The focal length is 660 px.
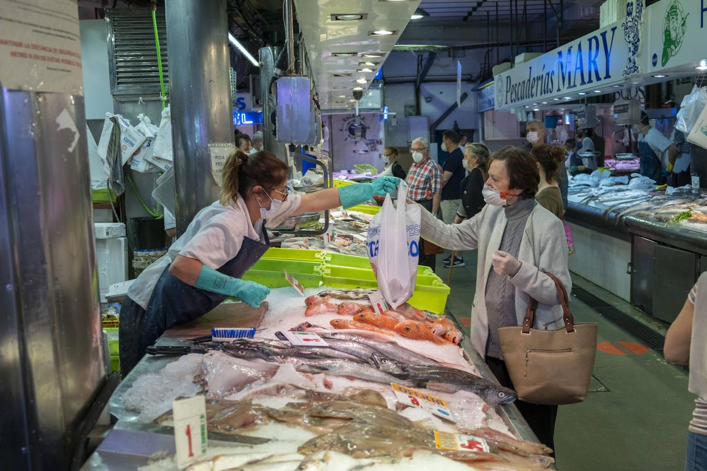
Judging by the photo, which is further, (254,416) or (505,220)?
(505,220)

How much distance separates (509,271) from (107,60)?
569 centimetres

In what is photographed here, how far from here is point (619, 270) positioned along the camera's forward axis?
8.26 m

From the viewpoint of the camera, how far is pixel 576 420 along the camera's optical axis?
4.82 meters

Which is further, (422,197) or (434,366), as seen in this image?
(422,197)

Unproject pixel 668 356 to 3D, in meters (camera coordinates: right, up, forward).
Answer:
(1.16, -0.45, 2.42)

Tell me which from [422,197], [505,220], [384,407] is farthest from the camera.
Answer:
[422,197]

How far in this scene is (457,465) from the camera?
1.83 metres

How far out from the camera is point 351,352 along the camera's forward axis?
2.78 m

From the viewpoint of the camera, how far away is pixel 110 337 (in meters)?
4.41

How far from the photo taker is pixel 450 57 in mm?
21062

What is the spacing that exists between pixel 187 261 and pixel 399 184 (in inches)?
57.4

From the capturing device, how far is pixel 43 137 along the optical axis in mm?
1638

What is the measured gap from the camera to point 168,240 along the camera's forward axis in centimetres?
749

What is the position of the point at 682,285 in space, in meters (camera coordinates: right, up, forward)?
(3.22, -0.49, 6.42)

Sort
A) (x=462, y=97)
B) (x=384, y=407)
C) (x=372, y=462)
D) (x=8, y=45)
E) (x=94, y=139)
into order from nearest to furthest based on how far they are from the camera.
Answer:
(x=8, y=45), (x=372, y=462), (x=384, y=407), (x=94, y=139), (x=462, y=97)

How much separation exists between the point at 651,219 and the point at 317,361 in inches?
225

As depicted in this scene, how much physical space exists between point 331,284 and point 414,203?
87cm

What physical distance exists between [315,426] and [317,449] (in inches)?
7.7

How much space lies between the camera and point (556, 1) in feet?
53.6

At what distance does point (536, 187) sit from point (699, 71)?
15.3 ft

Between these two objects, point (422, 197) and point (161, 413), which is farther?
point (422, 197)

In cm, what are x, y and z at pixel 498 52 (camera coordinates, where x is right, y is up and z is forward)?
(414, 523, 1873)
